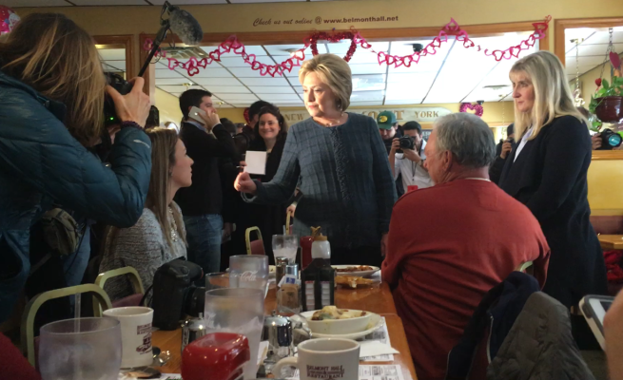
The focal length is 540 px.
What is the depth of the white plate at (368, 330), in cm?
120.0
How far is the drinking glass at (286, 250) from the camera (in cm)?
212.3
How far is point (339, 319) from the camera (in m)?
1.204
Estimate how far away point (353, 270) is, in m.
2.045
